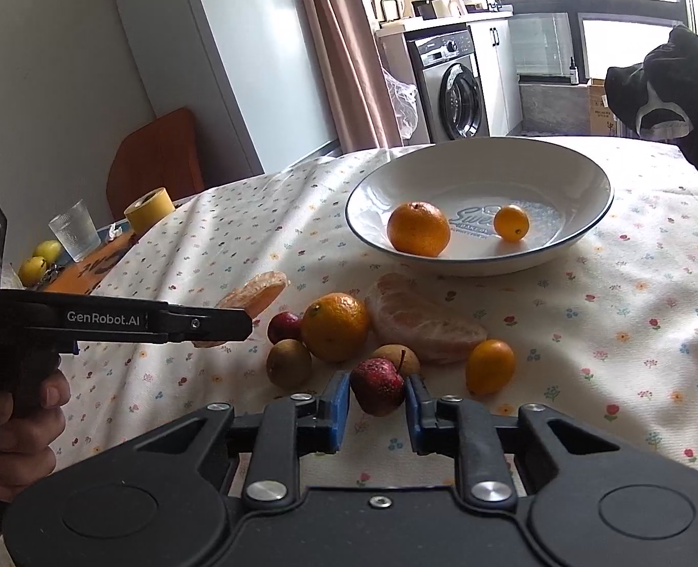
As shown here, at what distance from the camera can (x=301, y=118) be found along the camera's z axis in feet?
3.57

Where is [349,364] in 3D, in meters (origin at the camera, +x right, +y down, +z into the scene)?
(0.000, 0.046, 0.213)

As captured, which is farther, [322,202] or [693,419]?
[322,202]

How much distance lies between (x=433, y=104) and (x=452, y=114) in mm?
173

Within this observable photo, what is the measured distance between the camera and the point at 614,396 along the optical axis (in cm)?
13.7

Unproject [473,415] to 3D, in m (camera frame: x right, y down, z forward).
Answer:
(0.030, 0.032, 0.085)

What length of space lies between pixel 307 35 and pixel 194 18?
377mm

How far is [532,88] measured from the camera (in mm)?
2180

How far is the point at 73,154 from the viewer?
1014mm

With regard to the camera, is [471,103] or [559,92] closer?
[471,103]

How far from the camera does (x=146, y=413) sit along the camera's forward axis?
227mm

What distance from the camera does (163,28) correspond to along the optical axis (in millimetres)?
869

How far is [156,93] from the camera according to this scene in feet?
3.61

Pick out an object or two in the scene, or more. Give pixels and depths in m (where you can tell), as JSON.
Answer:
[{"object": "yellow tape roll", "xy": [150, 209], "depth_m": 0.526}, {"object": "small red bumpy fruit", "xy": [377, 386], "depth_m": 0.123}, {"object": "small oval orange kumquat", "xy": [490, 367], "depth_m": 0.166}, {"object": "ribbed clear drinking glass", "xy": [75, 231]}, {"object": "brown round longan", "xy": [290, 363], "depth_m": 0.206}, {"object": "round orange mandarin", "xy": [334, 327], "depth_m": 0.205}]

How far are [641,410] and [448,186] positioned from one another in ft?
0.85

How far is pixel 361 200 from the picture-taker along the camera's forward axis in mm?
307

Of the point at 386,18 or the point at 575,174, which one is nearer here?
the point at 575,174

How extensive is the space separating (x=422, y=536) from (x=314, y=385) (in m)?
0.17
